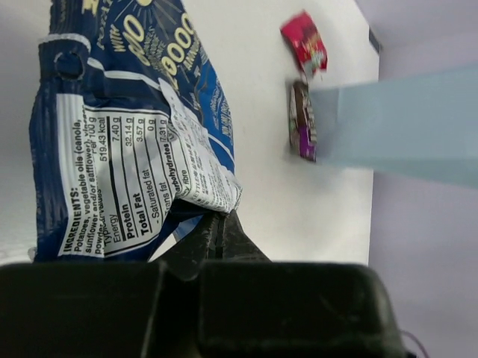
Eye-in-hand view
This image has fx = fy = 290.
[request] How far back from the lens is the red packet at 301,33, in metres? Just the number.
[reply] 0.424
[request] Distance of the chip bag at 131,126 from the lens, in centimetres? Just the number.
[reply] 10.6
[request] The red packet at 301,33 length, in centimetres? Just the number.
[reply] 8.4
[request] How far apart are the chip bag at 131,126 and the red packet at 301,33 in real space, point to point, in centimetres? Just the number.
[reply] 39.7
